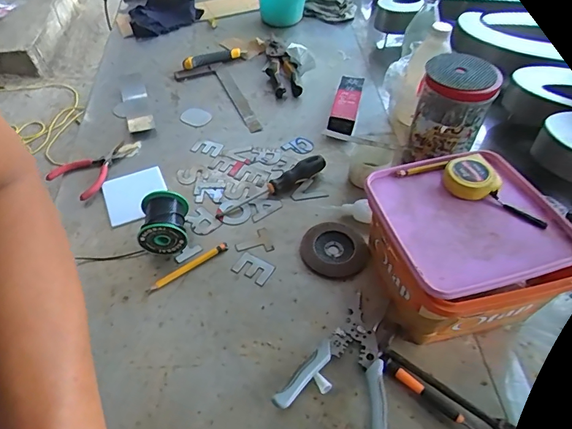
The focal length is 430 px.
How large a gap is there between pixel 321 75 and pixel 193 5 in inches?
17.46

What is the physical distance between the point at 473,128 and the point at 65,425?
67.1 centimetres

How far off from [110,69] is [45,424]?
90.2cm

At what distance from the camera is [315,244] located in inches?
25.41

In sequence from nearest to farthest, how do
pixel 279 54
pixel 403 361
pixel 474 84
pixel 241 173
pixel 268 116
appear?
pixel 403 361 → pixel 474 84 → pixel 241 173 → pixel 268 116 → pixel 279 54

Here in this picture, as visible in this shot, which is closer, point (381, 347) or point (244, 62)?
point (381, 347)

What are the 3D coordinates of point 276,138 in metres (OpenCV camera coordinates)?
(-0.019, -0.143, 0.809)

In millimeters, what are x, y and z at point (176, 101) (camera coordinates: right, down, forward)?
(-224, -232, 869)

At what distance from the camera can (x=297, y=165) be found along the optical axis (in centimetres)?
73.2

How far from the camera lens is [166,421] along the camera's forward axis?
48.3 centimetres

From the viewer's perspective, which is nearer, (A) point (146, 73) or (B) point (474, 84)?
(B) point (474, 84)

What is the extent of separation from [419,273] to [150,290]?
35.1 cm

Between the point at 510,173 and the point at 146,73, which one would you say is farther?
the point at 146,73

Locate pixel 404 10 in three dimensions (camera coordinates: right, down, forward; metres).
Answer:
(0.284, -0.493, 1.073)

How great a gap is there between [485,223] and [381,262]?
5.31 inches

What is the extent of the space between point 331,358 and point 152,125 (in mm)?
545

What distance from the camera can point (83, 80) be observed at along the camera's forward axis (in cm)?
221.8

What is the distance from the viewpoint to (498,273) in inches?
18.67

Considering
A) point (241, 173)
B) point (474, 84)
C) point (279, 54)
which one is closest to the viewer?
point (474, 84)

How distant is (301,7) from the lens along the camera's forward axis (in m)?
1.076

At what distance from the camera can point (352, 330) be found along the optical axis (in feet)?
1.818

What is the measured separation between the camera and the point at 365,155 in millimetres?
768

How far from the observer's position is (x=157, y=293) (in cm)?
58.4
